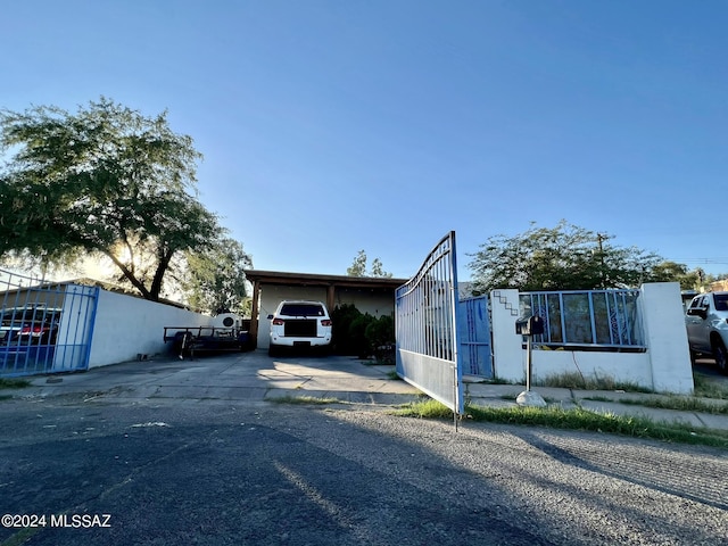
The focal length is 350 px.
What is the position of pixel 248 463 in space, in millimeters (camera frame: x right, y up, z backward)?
(-881, -1455, -2637)

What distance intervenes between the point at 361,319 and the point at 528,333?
8.02 m

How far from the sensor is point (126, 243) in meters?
14.5

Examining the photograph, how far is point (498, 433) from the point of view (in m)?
3.57

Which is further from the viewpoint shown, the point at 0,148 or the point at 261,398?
the point at 0,148

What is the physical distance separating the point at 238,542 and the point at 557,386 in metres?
6.22

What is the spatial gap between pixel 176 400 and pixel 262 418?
1732 mm

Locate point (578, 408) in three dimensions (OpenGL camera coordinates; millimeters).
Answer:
(2770, -1756, -4461)

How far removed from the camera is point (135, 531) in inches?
69.1

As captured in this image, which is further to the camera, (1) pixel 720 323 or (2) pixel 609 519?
(1) pixel 720 323

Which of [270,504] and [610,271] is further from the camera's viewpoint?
[610,271]

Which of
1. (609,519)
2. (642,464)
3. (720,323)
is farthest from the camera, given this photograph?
(720,323)

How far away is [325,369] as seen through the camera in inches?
323

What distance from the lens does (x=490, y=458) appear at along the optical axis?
284cm

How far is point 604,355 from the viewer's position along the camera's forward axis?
6406 millimetres

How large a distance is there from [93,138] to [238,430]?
50.0 ft

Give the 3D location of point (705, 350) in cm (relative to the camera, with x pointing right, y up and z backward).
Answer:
(826, -188, -834)

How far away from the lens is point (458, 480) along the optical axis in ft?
7.88

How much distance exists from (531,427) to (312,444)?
2483mm

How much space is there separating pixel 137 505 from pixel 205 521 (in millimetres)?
499

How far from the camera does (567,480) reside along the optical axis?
2449 millimetres

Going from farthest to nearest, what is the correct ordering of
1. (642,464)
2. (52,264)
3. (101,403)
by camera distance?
1. (52,264)
2. (101,403)
3. (642,464)

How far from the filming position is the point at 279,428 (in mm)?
3604
